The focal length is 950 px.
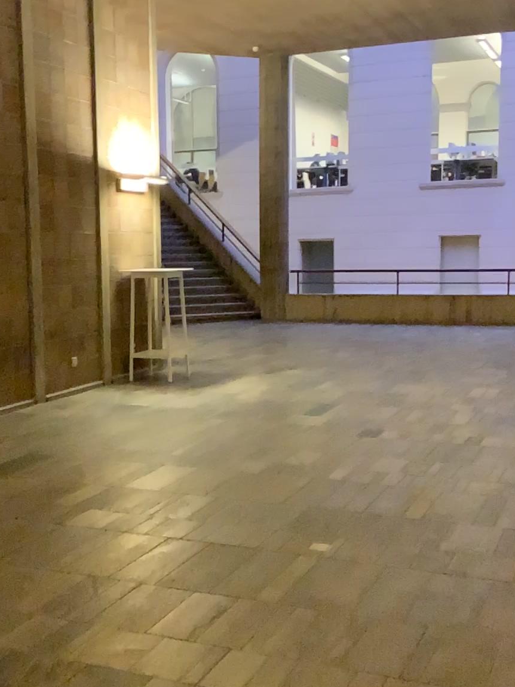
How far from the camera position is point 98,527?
475 centimetres

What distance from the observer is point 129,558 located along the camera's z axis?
4.30m

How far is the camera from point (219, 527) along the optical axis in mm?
4749

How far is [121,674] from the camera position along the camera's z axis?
3.16 metres

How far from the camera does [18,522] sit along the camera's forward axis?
15.8ft

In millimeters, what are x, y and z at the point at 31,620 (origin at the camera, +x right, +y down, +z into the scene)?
(-863, 1063, 3592)

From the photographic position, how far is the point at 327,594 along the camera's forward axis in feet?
12.7

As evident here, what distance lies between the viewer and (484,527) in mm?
4661

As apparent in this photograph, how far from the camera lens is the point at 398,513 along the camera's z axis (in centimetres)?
489

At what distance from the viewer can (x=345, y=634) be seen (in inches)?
137
